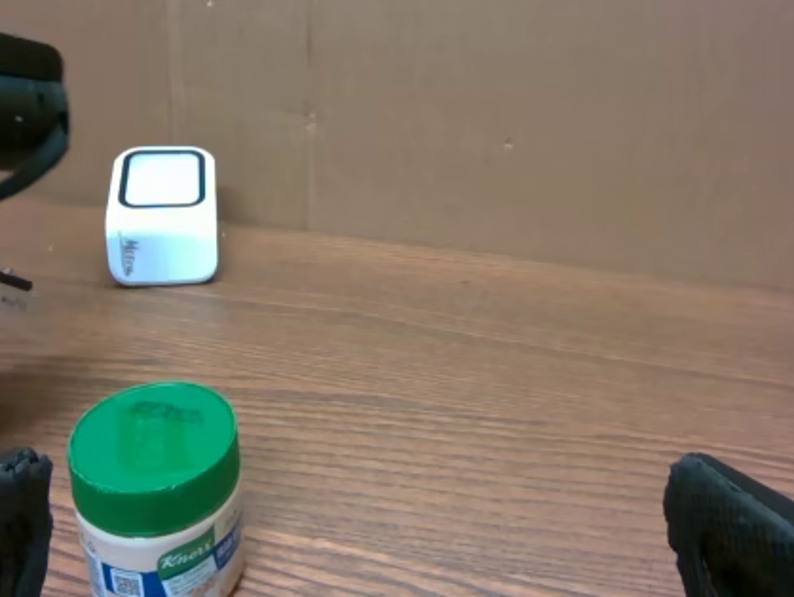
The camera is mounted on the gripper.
To grasp the ribbed green screw lid at x=156, y=436, what opening width is needed?
Approximately 2.5 inches.
Need depth of the ribbed green screw lid at x=156, y=436 from the camera.
Approximately 9.7 inches.
